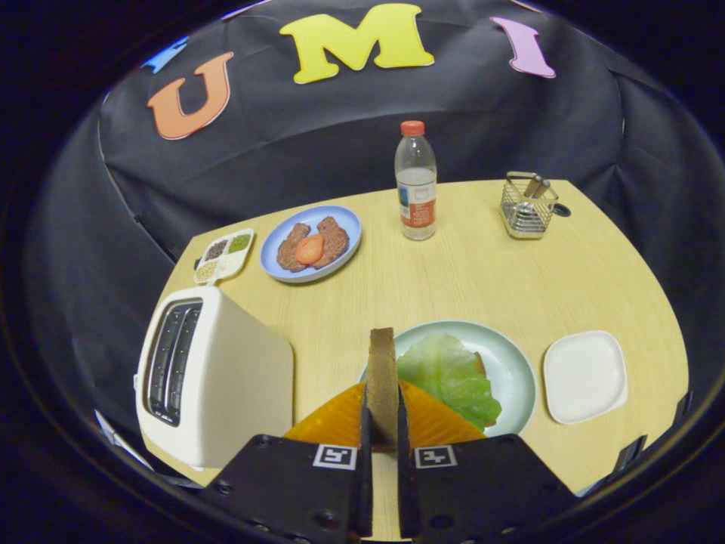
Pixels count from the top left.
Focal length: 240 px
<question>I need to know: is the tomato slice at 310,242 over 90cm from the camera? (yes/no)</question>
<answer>No</answer>
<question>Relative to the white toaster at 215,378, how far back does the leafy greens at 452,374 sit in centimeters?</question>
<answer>6.6cm</answer>
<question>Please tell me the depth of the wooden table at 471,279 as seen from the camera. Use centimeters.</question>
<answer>34.4cm</answer>
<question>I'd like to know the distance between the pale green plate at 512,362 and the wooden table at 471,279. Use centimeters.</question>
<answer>15.9cm</answer>
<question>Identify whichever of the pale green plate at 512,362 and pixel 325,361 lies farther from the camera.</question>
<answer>Pixel 325,361</answer>
